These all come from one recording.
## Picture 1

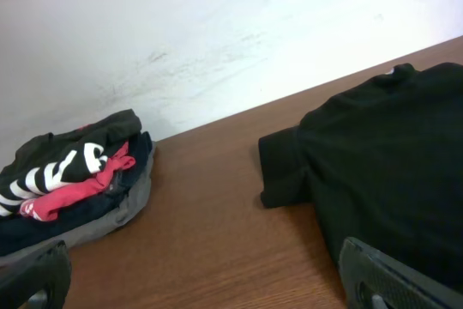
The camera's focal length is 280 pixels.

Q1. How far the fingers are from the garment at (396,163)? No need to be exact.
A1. About 0.33 m from the garment at (396,163).

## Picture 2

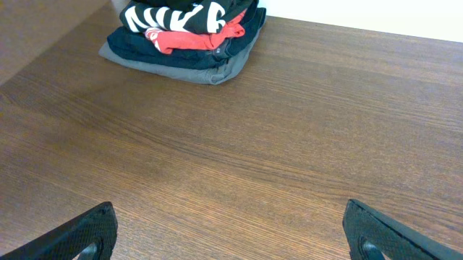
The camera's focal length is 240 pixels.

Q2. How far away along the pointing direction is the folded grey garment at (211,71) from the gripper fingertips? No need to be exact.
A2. About 0.35 m, forward only.

